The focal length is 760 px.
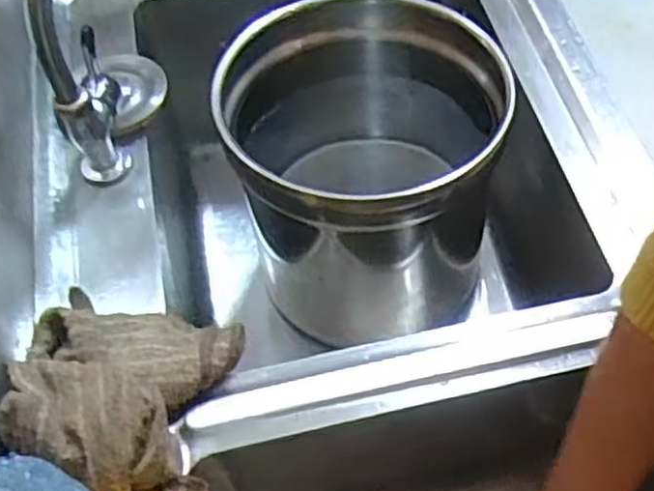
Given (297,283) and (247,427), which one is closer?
(247,427)

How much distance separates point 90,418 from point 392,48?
0.434 metres

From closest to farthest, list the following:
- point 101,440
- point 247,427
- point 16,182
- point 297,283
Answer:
point 101,440
point 247,427
point 16,182
point 297,283

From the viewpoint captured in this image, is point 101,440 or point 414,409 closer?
point 101,440

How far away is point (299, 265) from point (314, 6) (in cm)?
23.6

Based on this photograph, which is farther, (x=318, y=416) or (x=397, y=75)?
(x=397, y=75)

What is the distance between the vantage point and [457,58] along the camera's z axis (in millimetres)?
683

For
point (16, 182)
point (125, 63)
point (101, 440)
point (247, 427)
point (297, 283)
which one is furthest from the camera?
point (297, 283)

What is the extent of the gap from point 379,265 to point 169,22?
302 mm

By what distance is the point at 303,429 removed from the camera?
0.464 meters

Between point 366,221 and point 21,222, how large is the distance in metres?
0.243

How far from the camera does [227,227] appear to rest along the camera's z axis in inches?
32.68

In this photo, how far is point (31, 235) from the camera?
572 millimetres

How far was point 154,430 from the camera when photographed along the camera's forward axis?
427 mm

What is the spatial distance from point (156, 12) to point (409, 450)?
463 millimetres

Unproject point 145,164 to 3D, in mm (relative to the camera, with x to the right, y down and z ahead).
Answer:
(-137, -60, 611)

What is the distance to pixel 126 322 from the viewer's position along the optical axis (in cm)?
50.3

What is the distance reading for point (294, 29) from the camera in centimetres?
67.4

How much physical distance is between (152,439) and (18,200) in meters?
0.238

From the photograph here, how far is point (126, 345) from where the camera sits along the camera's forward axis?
492 millimetres

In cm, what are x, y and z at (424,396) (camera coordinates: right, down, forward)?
(6.2, 9.6, 47.0)

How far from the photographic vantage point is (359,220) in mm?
560

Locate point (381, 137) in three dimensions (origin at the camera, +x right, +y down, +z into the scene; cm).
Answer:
(5.4, -10.3, 74.6)
